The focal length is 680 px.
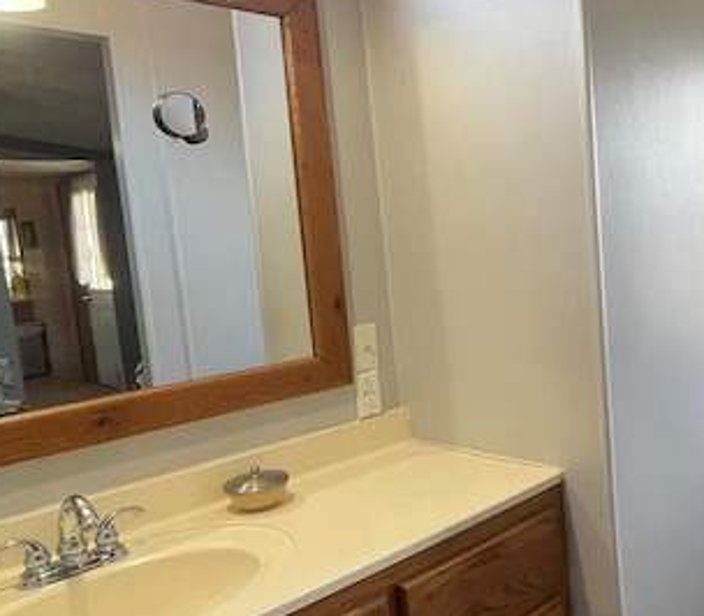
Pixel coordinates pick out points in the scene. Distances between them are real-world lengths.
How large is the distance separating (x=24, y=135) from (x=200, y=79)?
38cm

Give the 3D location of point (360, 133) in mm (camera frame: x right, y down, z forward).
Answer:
(37, -453, 1773)

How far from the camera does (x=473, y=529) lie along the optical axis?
4.42 ft

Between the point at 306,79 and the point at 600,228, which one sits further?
the point at 306,79

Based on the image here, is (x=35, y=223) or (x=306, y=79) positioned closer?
(x=35, y=223)

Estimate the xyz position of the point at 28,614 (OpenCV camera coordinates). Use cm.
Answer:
(-51, 50, 124)

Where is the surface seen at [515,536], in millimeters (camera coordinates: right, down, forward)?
(352, 476, 1406)

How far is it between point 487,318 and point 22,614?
104 centimetres

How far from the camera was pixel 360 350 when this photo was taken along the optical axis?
1.77m

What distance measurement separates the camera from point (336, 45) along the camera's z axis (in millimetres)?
1728

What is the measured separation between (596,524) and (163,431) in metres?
0.95

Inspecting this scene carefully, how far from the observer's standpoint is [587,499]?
146cm

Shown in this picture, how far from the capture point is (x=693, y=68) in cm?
161

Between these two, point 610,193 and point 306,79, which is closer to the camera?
point 610,193

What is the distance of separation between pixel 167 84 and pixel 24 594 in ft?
3.30

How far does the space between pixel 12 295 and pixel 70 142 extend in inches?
12.4

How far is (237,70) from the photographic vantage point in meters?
1.62

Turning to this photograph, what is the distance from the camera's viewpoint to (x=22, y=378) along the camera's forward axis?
138 centimetres

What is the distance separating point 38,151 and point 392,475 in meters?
1.00

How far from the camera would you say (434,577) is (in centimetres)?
128

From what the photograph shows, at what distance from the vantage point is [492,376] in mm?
1615
